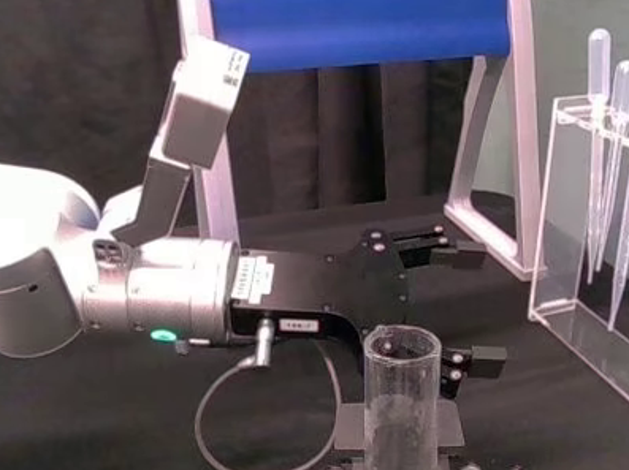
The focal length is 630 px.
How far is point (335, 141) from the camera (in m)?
1.017
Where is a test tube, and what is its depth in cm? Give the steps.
Pixel: (401, 352)
Edge pixels: (365, 437), (436, 437)
Size in pixels = 436 - 365 = 71 px
Real size: about 1.7 cm
Distance = focal length * real size / size in pixels = 630 * 1.7 / 71 = 15.1 cm
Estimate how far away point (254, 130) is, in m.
1.109
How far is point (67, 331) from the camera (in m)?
0.340
